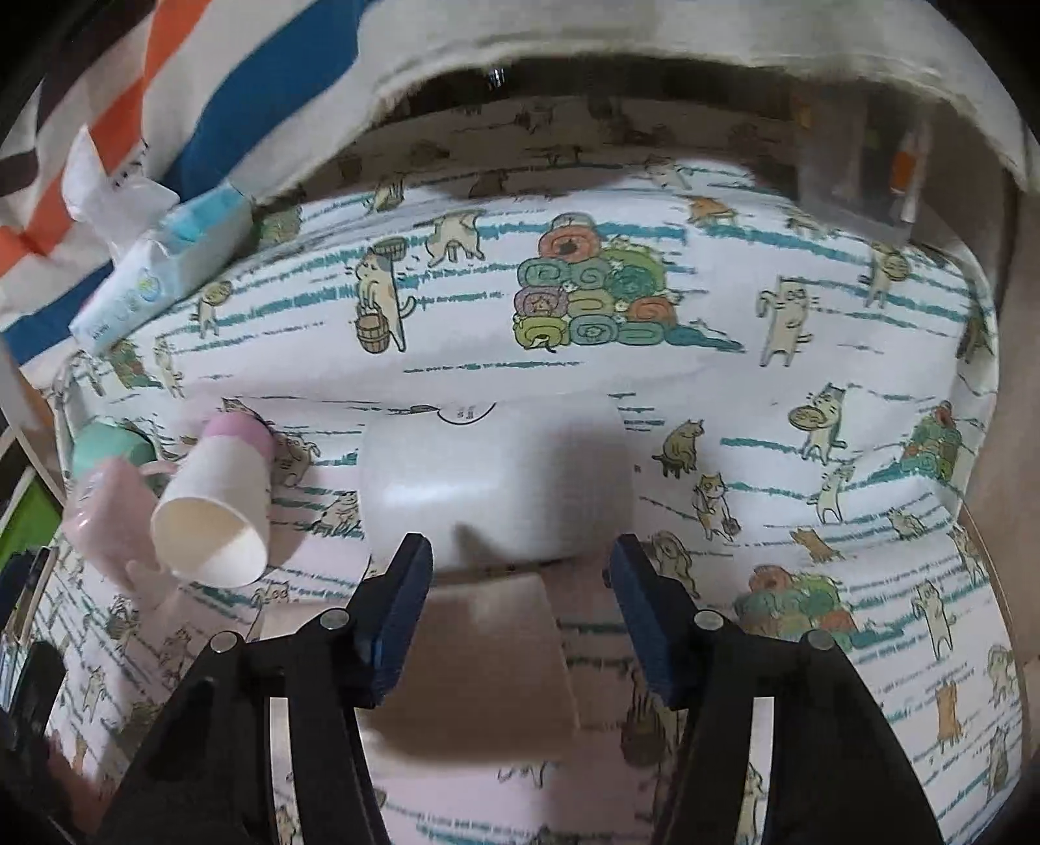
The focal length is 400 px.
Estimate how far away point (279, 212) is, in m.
0.249
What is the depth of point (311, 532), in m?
0.225
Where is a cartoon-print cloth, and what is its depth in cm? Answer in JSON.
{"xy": [799, 379], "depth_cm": 18.2}
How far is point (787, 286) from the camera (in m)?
0.148
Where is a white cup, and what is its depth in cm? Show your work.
Location: (532, 480)
Endpoints: (359, 499), (632, 471)
Size in the image = √((632 − 359)² + (499 − 471)²) = 274 px
Actual size ≈ 10.9 cm
Distance from the camera = focal length × actual size ÷ size in the image = 400 × 10.9 ÷ 274 = 15.9 cm
